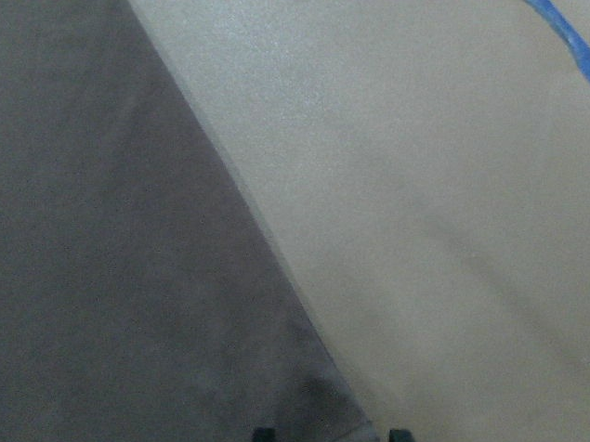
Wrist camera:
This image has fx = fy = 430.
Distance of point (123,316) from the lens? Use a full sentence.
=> The distance between the lens and point (123,316) is 173 millimetres.
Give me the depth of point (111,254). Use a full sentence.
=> Relative to the camera, point (111,254) sits at a depth of 179 millimetres.
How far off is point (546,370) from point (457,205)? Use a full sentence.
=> Measured in 3D, the distance from point (457,205) to point (546,370) is 68 millimetres.
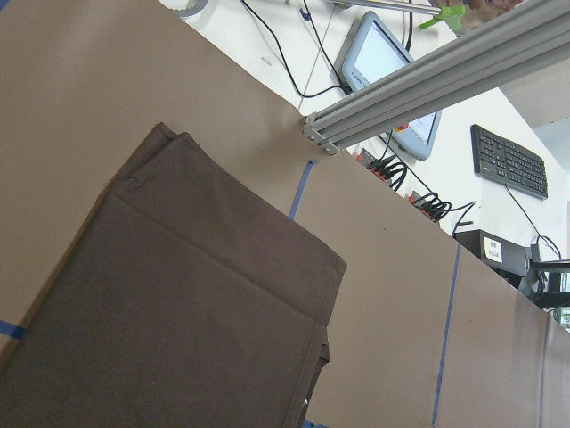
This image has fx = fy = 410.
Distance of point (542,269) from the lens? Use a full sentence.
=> The distance between the lens and point (542,269) is 1133 millimetres.
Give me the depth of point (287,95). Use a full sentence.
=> Relative to the camera, point (287,95) sits at a depth of 759 millimetres.
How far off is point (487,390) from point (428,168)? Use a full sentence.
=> Measured in 3D, the distance from point (428,168) to point (487,390) is 494 millimetres.
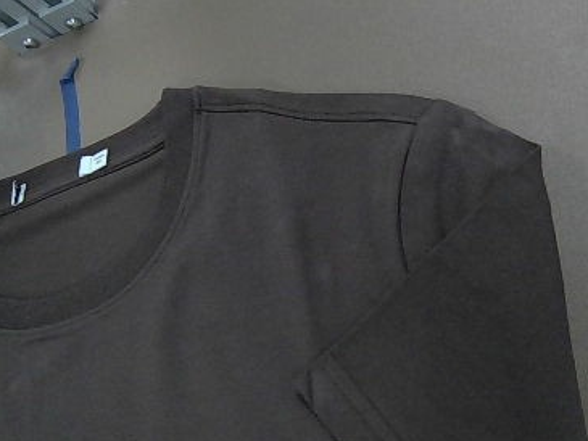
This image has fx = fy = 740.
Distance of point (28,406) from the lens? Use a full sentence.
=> The distance between the lens and point (28,406) is 398 millimetres.
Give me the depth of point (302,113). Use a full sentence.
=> Relative to the camera, point (302,113) sits at a depth of 383 millimetres.
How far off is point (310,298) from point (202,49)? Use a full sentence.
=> Measured in 3D, the distance from point (202,49) to point (310,298) is 163 millimetres.
